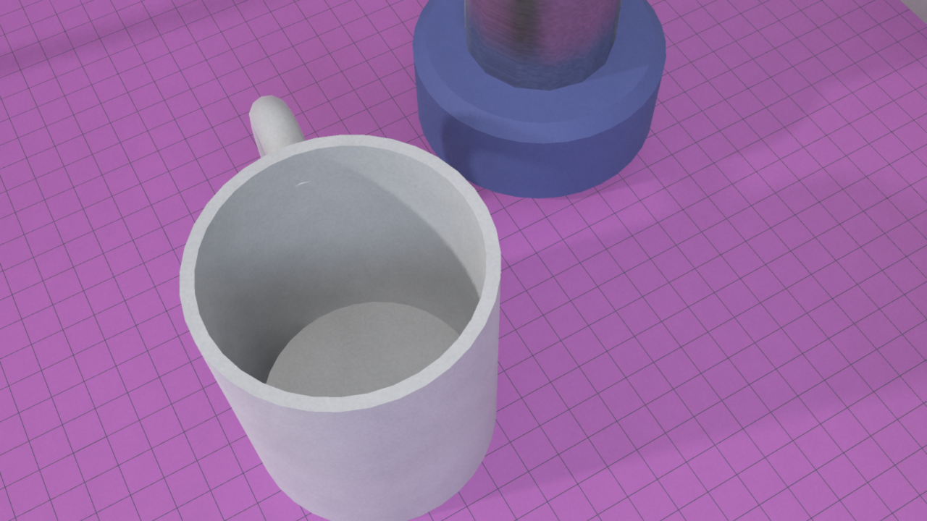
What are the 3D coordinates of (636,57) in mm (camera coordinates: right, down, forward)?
(50, -58, 286)

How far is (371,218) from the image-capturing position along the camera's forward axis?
245mm

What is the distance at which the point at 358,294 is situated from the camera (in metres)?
0.28

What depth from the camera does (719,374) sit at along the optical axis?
0.27 metres

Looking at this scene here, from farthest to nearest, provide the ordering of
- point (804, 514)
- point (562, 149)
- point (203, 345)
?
1. point (562, 149)
2. point (804, 514)
3. point (203, 345)

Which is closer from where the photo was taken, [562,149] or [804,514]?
[804,514]

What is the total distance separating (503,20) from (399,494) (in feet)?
0.41

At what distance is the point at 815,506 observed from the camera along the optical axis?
0.25 metres

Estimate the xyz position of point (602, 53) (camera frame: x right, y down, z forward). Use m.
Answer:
(0.039, -0.058, 0.280)

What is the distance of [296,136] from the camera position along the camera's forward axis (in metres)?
0.23

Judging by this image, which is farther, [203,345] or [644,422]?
[644,422]

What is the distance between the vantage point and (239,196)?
216 mm

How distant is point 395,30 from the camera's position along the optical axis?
1.117 feet

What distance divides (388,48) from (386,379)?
12.3 cm

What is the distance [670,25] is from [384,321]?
0.15 metres

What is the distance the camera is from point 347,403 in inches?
7.42

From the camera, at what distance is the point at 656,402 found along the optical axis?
0.883ft

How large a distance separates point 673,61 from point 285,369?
164mm

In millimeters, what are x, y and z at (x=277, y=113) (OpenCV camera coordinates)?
(-44, -35, 236)

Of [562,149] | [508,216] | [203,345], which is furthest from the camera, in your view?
[508,216]

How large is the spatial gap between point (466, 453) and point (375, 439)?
0.04m

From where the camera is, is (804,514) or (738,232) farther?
(738,232)

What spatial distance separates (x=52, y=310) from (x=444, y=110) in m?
0.13
